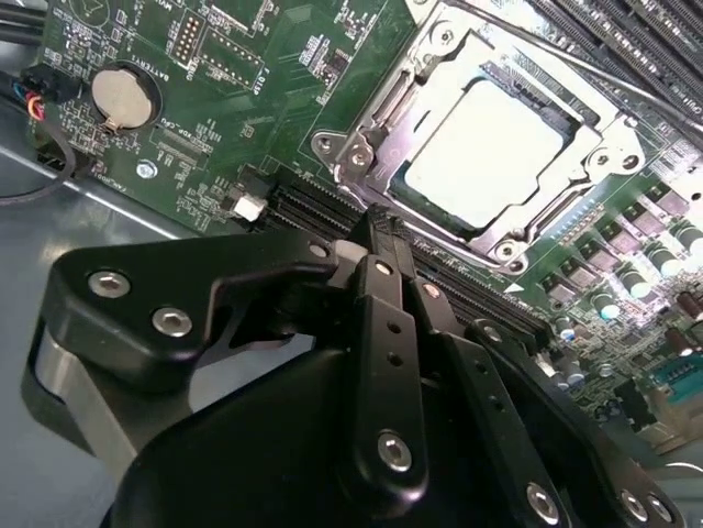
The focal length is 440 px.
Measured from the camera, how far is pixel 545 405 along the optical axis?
0.097 meters

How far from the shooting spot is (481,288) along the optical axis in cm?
18.9

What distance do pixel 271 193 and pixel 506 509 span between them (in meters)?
0.120

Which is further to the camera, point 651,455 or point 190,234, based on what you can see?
point 651,455

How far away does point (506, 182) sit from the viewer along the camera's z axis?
154 millimetres

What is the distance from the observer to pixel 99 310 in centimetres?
6.5

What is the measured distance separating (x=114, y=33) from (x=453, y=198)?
0.126m

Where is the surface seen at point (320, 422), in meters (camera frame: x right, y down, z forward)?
(-0.005, 0.026, 0.070)

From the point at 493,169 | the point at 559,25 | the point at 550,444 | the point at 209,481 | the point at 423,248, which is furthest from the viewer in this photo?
the point at 423,248

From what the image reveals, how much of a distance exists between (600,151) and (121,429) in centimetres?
15.6

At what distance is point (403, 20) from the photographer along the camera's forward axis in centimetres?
13.3

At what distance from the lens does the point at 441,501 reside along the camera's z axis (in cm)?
6.6

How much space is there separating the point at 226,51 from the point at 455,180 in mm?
88

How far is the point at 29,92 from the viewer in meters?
0.135

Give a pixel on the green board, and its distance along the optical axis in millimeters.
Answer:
(254,89), 147 millimeters

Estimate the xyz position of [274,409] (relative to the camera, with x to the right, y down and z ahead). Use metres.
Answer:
(-0.012, 0.023, 0.069)

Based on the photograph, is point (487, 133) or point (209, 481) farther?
point (487, 133)

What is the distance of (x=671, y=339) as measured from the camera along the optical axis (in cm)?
19.6
